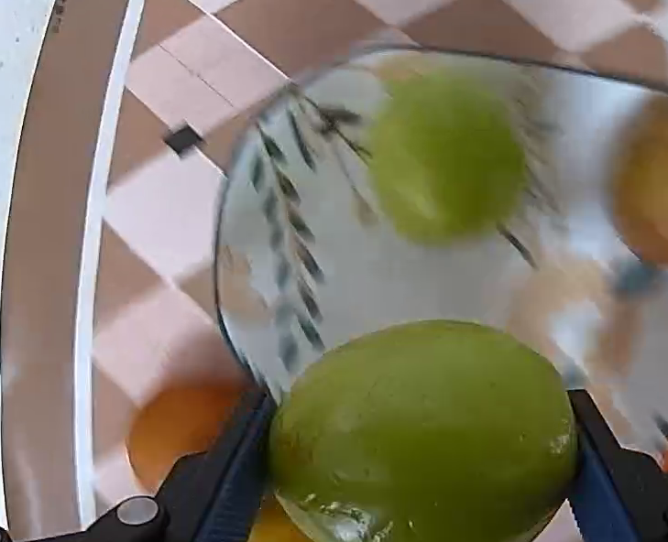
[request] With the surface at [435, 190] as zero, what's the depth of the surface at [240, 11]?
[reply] 2.3 inches.
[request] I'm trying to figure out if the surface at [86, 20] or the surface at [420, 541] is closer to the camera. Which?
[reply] The surface at [420, 541].
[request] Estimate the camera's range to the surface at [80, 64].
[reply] 9.1 inches.
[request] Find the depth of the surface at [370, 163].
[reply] 7.3 inches.
